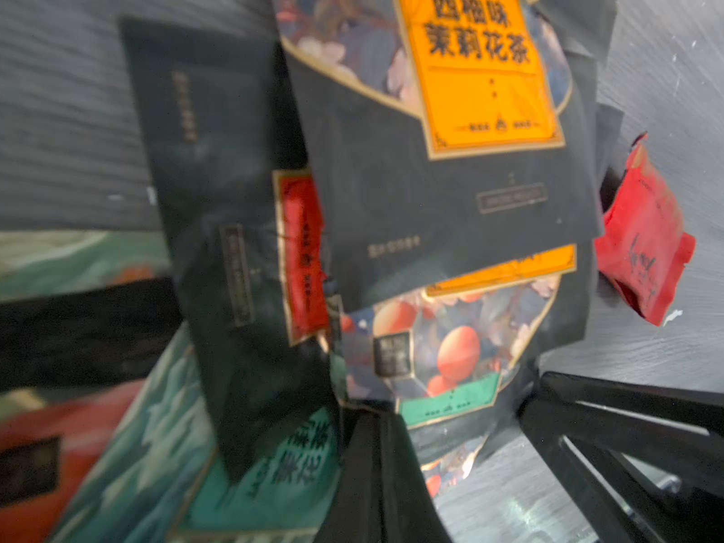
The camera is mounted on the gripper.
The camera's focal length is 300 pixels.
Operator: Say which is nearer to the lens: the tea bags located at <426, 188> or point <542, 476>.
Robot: the tea bags located at <426, 188>
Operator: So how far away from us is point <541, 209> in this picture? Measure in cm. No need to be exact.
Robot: around 8 centimetres
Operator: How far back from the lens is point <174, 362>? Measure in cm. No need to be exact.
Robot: around 6 centimetres
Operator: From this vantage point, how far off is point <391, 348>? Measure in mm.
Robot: around 69 millimetres
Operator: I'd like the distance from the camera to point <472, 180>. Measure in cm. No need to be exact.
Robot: around 7 centimetres
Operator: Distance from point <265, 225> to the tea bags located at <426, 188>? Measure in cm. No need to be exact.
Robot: around 3 centimetres
